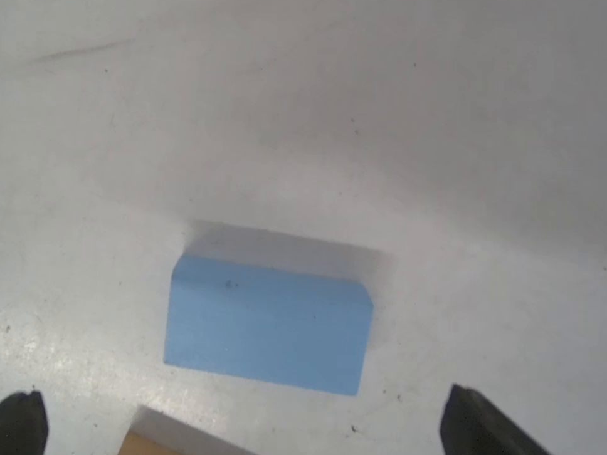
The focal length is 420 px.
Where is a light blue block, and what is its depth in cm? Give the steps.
Location: (258, 323)
Edge pixels: (169, 307), (367, 341)
Apparent size = sqrt((367 - 169)^2 + (341 - 307)^2) = 201 px
Physical size: about 5.9 cm
Distance from the camera = focal length * physical size / apparent size = 420 * 5.9 / 201 = 12.3 cm
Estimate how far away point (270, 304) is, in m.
0.124
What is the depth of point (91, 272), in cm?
14.1
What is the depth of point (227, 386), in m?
0.145
